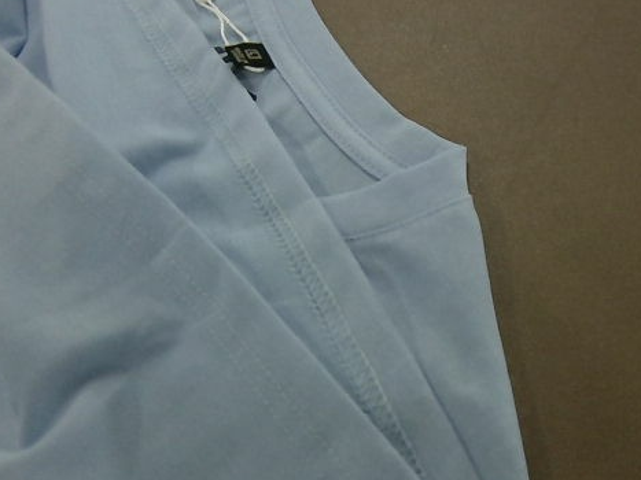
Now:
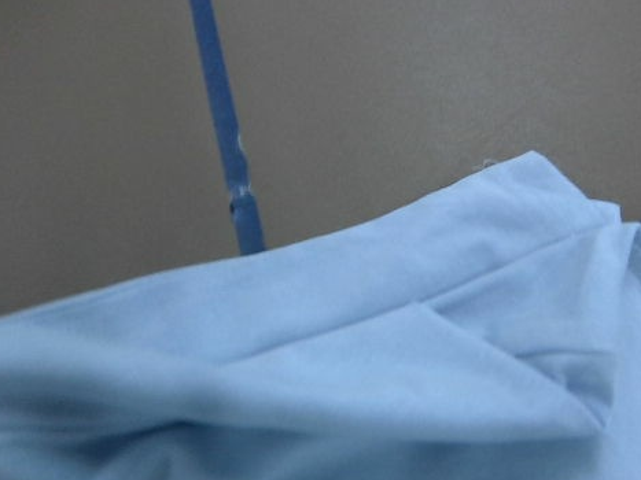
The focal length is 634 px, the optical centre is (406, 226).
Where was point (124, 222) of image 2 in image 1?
out of view
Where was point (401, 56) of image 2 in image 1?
out of view
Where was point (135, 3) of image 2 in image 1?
out of view
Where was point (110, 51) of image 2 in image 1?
out of view
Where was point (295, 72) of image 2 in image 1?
out of view
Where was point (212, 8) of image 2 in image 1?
out of view
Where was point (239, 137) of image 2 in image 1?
out of view
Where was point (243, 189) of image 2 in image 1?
out of view
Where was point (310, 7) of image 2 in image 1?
out of view
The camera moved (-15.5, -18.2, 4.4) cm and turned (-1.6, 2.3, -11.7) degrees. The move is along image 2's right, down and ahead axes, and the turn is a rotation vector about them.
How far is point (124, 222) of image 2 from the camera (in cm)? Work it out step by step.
Match in image 1: out of view, so can't triangulate
Depth: about 24.9 cm
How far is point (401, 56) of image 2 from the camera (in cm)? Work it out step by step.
Match in image 1: out of view, so can't triangulate
Depth: about 28.5 cm
